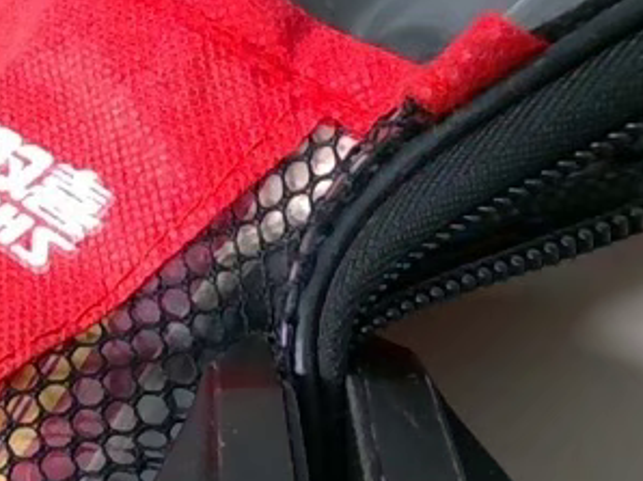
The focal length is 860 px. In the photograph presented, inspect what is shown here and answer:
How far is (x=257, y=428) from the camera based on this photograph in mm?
72

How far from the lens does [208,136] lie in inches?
4.07

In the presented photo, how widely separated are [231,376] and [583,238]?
37mm

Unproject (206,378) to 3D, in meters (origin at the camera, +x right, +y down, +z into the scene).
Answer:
(-0.012, 0.014, 0.083)

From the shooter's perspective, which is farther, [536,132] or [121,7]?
[121,7]

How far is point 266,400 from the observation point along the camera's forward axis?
7.6 cm

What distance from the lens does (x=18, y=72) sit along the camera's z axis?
0.407 ft

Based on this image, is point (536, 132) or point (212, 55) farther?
point (212, 55)

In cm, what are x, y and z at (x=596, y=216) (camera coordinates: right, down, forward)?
(2.6, -0.2, 8.5)

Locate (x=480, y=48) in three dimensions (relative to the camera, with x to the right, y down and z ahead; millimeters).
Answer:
(14, -17, 78)

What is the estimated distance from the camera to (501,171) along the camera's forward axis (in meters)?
0.080

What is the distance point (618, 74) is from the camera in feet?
0.250

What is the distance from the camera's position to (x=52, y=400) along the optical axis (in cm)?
10.0

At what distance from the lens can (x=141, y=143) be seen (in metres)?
0.106

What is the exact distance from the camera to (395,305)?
0.272ft

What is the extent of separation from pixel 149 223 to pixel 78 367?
2.0 cm

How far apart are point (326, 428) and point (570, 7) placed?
0.044 meters

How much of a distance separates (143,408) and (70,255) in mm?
22

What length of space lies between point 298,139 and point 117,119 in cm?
2.6
